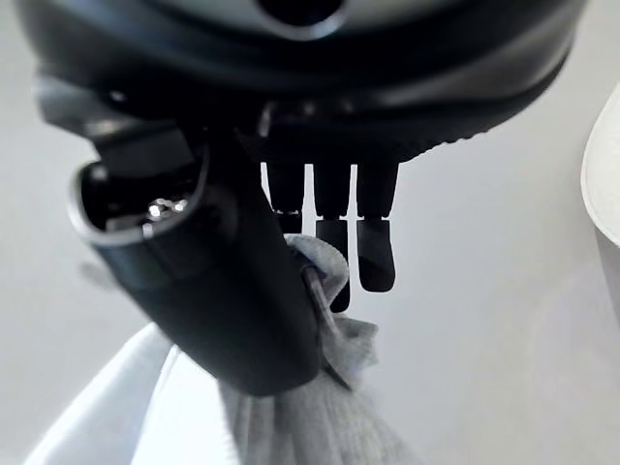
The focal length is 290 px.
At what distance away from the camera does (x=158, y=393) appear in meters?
0.094

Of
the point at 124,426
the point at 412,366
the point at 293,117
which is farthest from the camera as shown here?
the point at 412,366

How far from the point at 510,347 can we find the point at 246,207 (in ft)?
1.705

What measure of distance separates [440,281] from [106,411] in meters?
0.453

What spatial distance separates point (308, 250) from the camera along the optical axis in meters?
0.100

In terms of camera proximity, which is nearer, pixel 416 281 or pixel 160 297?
pixel 160 297

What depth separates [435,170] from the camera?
497 mm

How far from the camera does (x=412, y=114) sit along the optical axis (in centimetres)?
6.3

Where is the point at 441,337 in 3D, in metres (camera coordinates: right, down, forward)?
(0.203, 0.147, 0.451)

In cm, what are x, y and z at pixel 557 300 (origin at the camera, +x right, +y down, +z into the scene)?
(37.7, 8.9, 44.4)

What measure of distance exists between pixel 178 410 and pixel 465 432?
1.605 feet

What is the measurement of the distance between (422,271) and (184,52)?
470 millimetres

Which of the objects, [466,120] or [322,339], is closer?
[466,120]

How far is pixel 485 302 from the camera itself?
452 mm

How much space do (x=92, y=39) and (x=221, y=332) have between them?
6.2 cm

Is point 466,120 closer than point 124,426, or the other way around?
point 466,120

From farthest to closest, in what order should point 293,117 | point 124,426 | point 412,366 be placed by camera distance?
point 412,366 → point 124,426 → point 293,117

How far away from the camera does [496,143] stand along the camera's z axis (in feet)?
1.623

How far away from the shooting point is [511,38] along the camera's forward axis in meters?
0.054

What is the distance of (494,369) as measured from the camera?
439 mm

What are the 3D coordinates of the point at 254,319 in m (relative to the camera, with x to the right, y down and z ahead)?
(-0.014, 0.019, 0.072)

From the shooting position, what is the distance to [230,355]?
0.076m

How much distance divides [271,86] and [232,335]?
56mm
